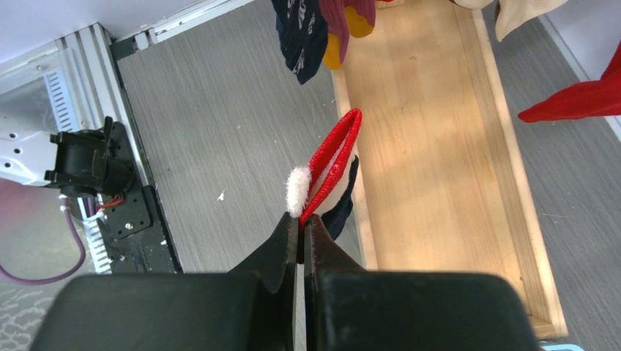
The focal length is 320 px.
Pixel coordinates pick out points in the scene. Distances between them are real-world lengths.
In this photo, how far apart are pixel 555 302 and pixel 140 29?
2.667 feet

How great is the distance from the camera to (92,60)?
58.4 cm

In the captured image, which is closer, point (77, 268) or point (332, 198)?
point (332, 198)

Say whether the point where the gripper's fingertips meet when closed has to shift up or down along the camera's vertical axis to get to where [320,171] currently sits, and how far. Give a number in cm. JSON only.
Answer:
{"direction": "up", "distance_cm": 2.1}

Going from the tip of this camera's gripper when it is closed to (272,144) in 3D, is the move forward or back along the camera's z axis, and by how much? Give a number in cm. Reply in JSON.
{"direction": "forward", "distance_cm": 37.9}

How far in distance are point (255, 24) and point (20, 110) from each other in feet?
1.523

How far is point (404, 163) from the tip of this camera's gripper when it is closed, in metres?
0.385

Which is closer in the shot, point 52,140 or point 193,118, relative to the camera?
point 52,140

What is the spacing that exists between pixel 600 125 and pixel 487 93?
18.9cm

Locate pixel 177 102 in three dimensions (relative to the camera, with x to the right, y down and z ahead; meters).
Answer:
(-0.228, -0.137, 0.558)

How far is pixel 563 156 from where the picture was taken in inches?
18.97

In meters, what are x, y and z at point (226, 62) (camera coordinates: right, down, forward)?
(-0.142, -0.208, 0.562)

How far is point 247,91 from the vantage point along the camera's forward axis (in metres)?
0.549

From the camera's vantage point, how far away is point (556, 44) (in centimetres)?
51.4

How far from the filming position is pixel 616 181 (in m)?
0.469

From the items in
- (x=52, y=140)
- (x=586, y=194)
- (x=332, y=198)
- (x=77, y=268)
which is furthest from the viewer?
(x=77, y=268)

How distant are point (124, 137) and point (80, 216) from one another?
0.154 m

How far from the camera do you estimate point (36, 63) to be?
595 mm

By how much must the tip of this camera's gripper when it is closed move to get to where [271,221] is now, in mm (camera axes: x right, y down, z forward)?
(-53, 49, 357)

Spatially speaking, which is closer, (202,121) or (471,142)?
(471,142)

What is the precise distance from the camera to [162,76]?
569mm

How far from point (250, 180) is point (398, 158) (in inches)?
9.52

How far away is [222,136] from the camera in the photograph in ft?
1.769

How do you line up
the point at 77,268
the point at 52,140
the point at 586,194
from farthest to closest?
the point at 77,268 > the point at 586,194 > the point at 52,140

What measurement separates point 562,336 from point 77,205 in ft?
2.440

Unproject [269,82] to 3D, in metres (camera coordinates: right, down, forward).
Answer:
(-0.064, -0.168, 0.548)

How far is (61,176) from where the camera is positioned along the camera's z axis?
39.1cm
